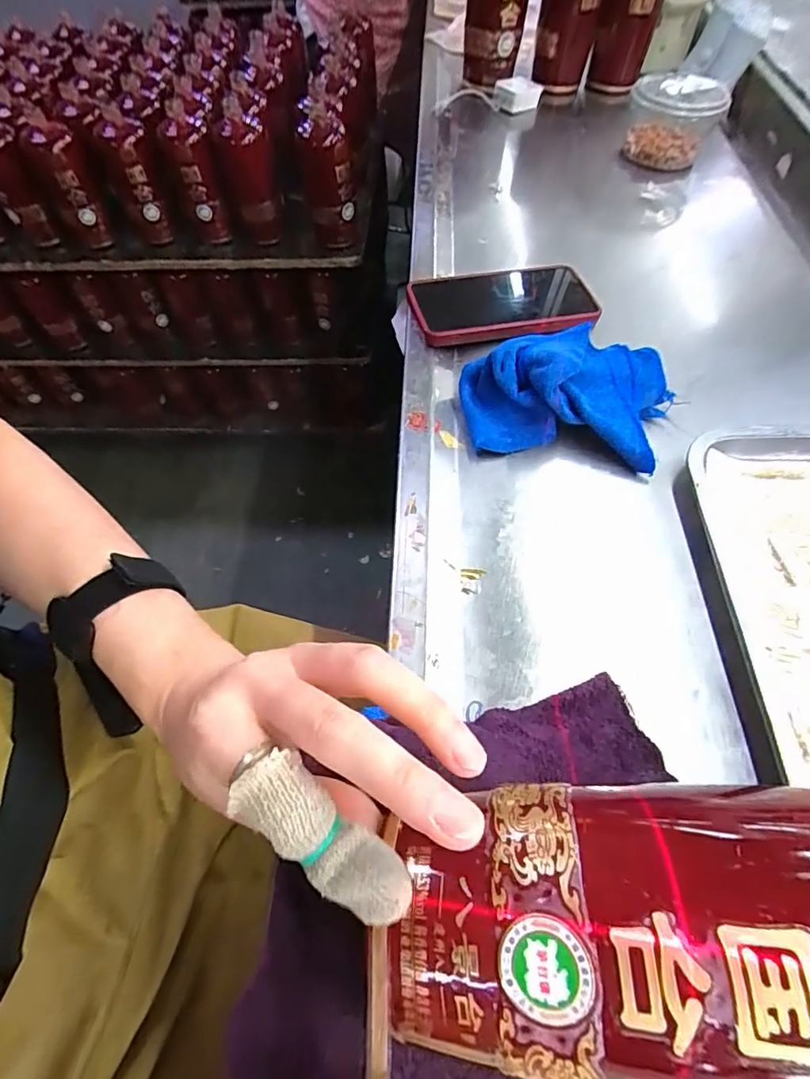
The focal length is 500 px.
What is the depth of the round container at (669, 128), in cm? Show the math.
Endpoints: (629, 106), (729, 106)
Actual span ≈ 13.3 cm
Span in the image = 729 - 629 = 100 px
Depth = focal length × actual span / span in the image = 500 × 13.3 / 100 = 66.5 cm
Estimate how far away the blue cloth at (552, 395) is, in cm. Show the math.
Endpoints: (458, 399), (673, 399)
Actual span ≈ 16.7 cm
Span in the image = 673 - 458 = 215 px
Depth = focal length × actual span / span in the image = 500 × 16.7 / 215 = 38.8 cm
